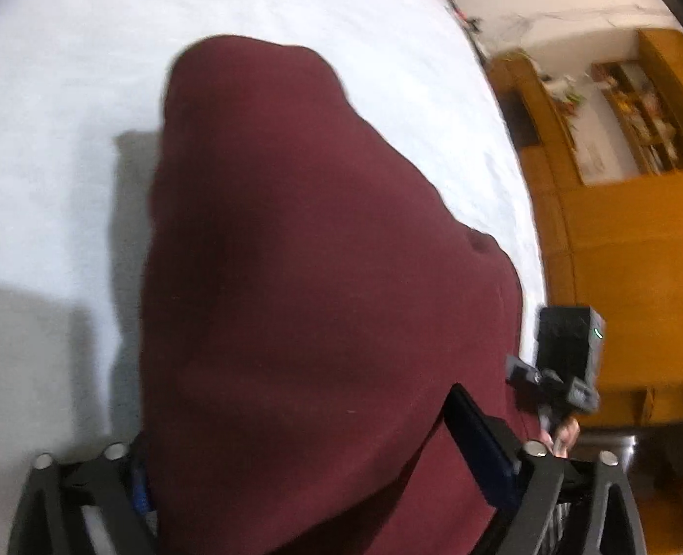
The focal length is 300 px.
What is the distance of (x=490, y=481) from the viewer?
6.8cm

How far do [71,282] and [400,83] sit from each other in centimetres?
36.1

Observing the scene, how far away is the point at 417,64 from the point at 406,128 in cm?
19.8

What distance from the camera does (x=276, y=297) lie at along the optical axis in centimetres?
7.0

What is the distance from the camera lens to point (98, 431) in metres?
0.07

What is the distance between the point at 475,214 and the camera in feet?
1.20

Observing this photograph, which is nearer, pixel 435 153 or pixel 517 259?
pixel 435 153

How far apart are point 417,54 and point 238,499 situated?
555 mm

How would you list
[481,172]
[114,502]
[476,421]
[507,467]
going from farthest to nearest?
[481,172]
[476,421]
[507,467]
[114,502]

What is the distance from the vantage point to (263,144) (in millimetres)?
72

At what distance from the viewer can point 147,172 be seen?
9.9 cm

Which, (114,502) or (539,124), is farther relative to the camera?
(539,124)

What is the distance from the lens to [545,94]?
133.6 cm

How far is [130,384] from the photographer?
8.3cm

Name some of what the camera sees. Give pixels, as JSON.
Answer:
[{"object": "white bed", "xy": [33, 116]}]

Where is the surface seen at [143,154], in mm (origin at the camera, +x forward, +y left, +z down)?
(98, 81, -53)

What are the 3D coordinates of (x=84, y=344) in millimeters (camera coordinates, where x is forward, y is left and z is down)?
(73, 87, 21)

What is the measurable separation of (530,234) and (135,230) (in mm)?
731
